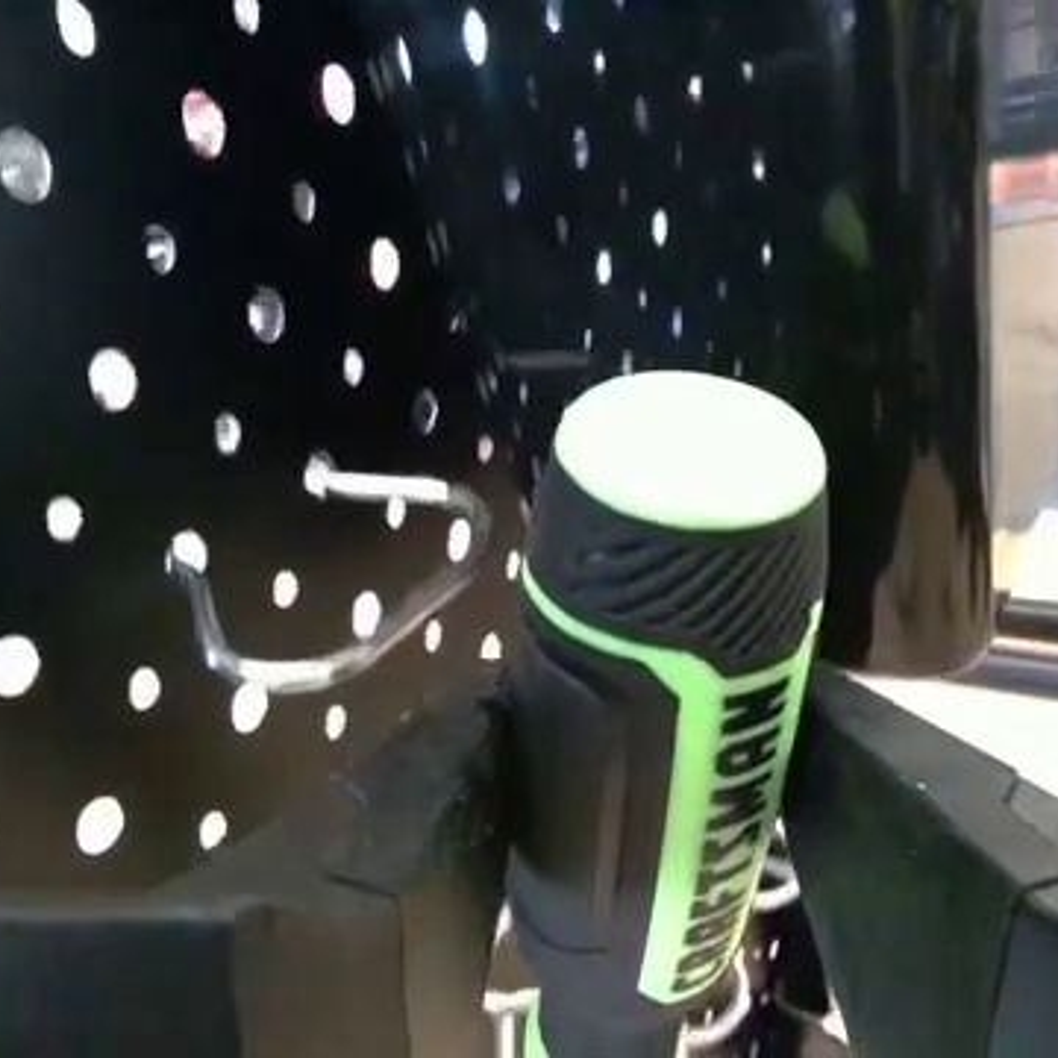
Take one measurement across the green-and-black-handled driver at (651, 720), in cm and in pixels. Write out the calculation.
Physical size ~ 2.7 cm
Edge pixels: (506, 698), (790, 742)
Apparent size = sqrt((790 - 506)**2 + (742 - 698)**2) = 287 px
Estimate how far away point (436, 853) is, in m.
0.07
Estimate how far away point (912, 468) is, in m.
0.12
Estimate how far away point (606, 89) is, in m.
0.13
